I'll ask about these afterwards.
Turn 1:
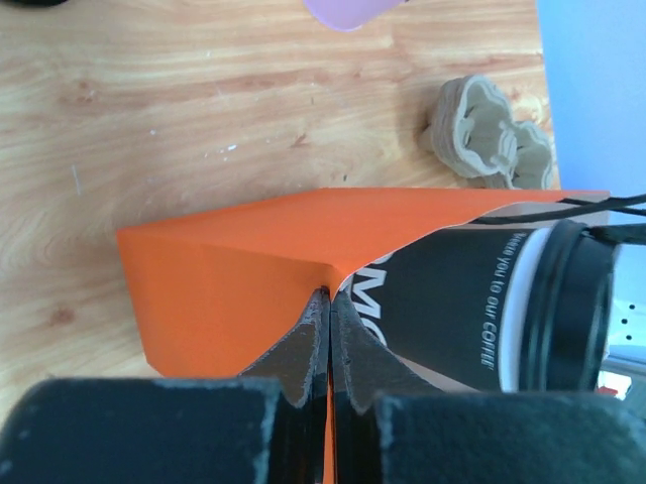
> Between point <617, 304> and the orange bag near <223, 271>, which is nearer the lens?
The orange bag near <223, 271> is the nearer one.
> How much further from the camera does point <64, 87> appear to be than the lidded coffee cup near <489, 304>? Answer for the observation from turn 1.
16.4 centimeters behind.
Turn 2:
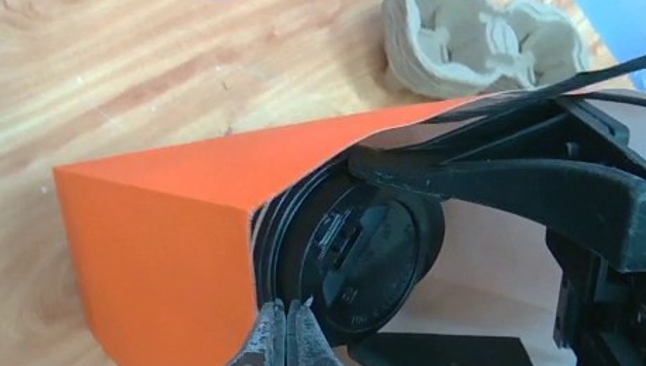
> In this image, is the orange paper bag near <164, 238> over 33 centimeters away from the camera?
no
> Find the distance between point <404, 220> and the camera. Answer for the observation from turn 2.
I'd estimate 26.3 centimeters.
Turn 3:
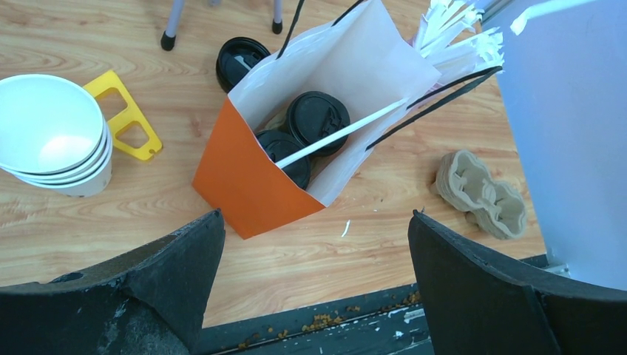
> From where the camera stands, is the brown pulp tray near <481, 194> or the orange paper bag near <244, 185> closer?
The orange paper bag is closer.
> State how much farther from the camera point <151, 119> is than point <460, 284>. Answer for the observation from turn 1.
That's about 19.0 centimeters.
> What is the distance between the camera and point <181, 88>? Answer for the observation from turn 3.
Roughly 48.8 centimeters.
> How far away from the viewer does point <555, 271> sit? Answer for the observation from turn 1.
15.9 centimeters, roughly.
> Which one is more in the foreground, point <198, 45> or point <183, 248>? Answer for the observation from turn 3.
Point <183, 248>.
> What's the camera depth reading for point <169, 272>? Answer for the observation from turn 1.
Depth: 26.5 centimeters.
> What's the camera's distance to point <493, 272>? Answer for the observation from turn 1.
17.0 centimeters.
